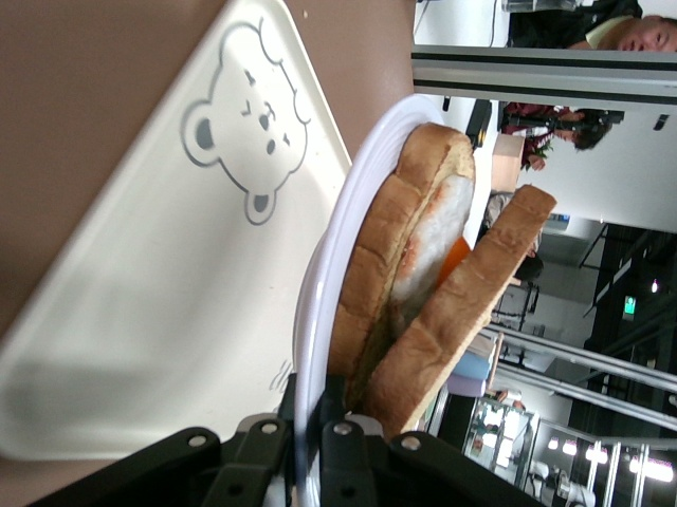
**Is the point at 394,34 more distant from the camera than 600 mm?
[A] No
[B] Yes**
A

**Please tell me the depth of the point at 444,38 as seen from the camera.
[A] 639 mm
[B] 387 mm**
A

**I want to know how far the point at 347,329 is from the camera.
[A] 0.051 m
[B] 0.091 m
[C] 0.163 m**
C

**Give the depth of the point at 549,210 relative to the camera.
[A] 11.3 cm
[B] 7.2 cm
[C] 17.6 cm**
C

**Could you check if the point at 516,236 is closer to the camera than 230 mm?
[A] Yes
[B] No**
A

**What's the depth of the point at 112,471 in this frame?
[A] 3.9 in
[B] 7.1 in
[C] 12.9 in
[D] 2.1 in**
A

